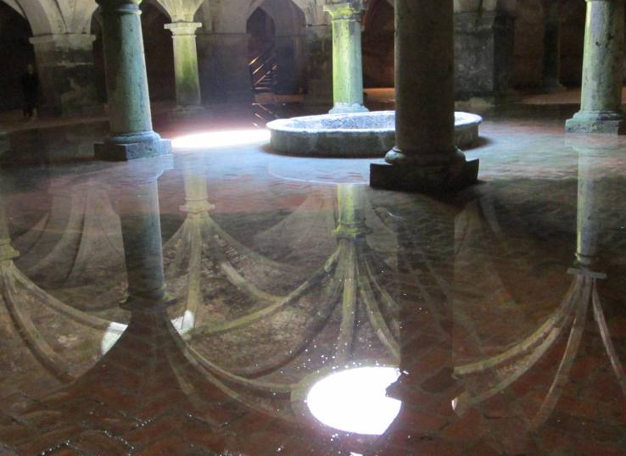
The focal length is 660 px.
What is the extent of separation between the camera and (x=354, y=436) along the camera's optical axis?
7.78 ft

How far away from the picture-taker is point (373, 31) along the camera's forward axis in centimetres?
2756

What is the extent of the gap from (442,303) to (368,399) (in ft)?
3.71

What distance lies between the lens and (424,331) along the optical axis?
10.6ft

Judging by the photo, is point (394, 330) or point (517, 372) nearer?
point (517, 372)

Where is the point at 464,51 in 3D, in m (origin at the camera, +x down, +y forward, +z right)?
(-4.59, 17.01, 3.93)

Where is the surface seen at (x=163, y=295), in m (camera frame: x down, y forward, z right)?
(0.40, 3.93, -0.90)

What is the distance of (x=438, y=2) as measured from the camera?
6.36 metres

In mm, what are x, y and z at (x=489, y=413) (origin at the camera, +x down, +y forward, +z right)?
(697, 2479, 665)

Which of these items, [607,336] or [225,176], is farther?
[225,176]

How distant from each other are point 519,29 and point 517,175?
18.0m

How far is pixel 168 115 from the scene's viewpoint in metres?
17.5

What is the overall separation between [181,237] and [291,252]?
100 centimetres

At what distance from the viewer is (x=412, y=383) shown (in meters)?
2.74

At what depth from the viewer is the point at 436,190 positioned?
6647 millimetres

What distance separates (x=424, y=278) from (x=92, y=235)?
2.91 m

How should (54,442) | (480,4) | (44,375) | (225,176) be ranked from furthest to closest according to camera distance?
(480,4) > (225,176) > (44,375) > (54,442)

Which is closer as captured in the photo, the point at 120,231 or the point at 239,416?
the point at 239,416

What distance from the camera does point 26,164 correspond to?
32.4 feet

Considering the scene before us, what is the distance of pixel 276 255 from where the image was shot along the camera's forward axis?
4681mm

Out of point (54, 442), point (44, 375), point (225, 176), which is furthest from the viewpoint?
point (225, 176)

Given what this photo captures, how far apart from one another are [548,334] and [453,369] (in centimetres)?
59

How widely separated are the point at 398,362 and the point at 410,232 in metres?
2.25
